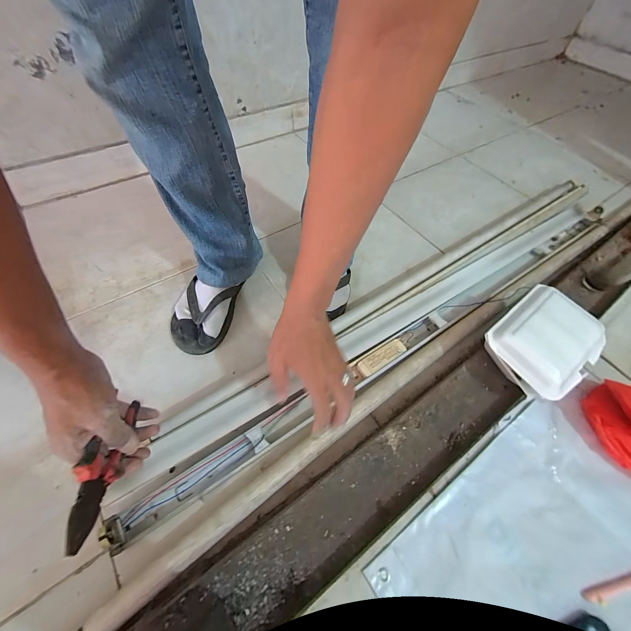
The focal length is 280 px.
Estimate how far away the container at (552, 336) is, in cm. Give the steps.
Opposite edges: (509, 379), (582, 308)
Actual size: about 16.8 cm
Size in the image = sqrt((582 - 509)^2 + (379 - 308)^2) = 102 px
Depth = focal length * actual size / size in the image = 280 * 16.8 / 102 = 46.1 cm
